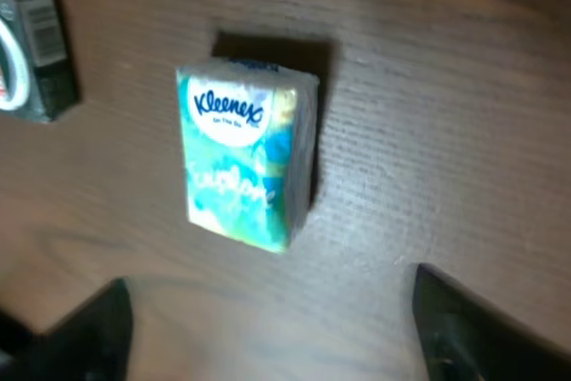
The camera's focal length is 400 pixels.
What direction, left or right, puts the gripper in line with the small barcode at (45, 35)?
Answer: left
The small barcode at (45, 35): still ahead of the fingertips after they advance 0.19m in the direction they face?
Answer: no
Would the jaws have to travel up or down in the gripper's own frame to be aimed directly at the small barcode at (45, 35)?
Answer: up
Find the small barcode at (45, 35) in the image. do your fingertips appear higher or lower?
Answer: lower
